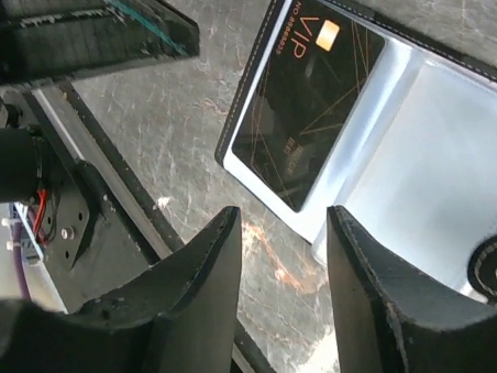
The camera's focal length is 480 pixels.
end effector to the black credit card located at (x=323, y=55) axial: 8.2 centimetres
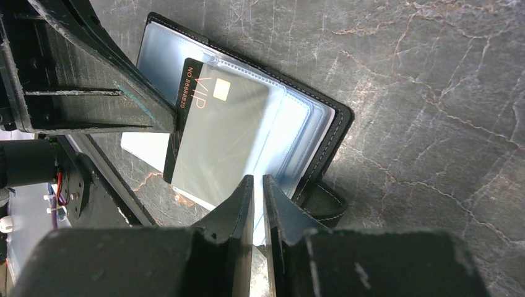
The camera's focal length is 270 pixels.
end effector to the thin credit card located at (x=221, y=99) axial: 3.9 centimetres
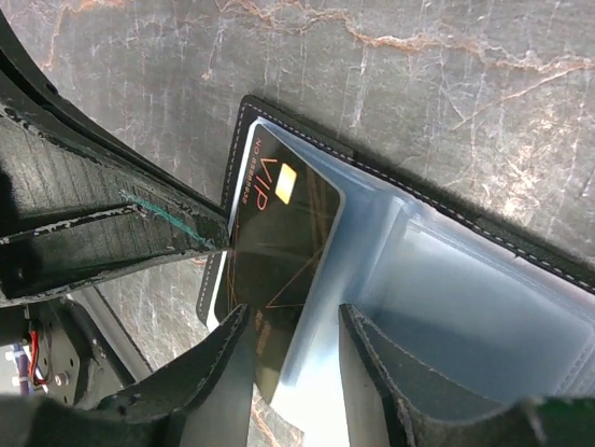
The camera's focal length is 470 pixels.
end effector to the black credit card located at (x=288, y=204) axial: 3.2 centimetres
